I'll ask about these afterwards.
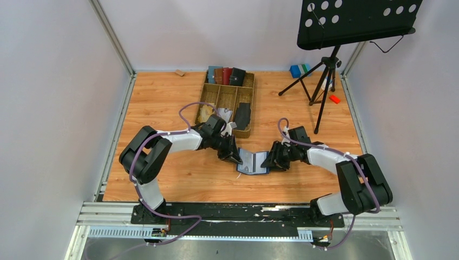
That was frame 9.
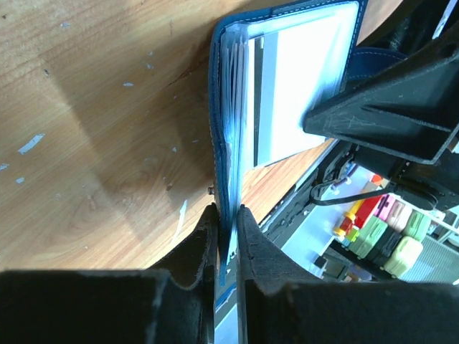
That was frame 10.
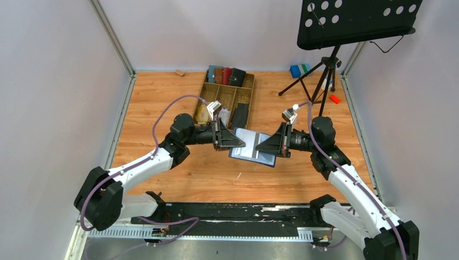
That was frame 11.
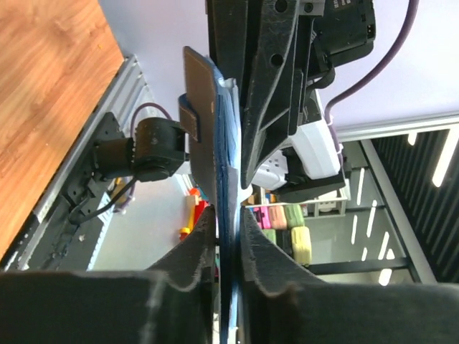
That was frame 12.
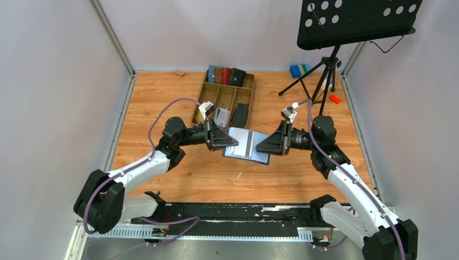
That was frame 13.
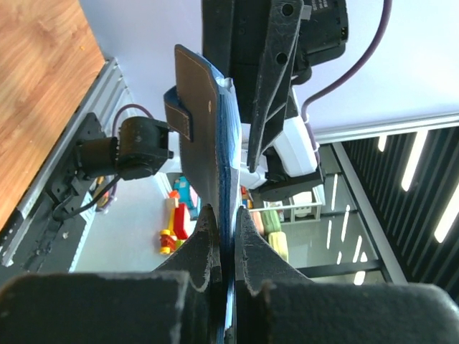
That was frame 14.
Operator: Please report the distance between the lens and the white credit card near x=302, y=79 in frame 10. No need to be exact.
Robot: About 0.17 m
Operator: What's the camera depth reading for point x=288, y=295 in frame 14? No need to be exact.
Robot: About 0.03 m
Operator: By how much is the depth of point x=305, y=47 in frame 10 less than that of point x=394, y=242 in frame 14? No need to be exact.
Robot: 3.69 m
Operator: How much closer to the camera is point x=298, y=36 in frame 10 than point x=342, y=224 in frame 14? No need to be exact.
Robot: 4.10 m
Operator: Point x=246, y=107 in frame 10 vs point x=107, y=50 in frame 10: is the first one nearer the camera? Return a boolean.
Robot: False
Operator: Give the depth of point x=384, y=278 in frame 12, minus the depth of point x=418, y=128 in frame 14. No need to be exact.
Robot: 2.88 m
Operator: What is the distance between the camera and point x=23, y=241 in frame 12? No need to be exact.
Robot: About 0.35 m
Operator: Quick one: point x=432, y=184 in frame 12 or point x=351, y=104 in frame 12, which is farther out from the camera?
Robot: Point x=432, y=184 in frame 12
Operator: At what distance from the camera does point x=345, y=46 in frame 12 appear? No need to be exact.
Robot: About 0.28 m
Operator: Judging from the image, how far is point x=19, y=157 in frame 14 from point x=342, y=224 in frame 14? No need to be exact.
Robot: About 4.35 m
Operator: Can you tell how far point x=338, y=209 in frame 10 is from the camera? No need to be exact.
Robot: About 0.67 m
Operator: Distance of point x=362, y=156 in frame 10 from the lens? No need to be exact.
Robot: About 0.42 m
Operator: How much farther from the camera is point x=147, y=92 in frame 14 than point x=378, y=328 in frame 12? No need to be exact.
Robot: 0.75 m
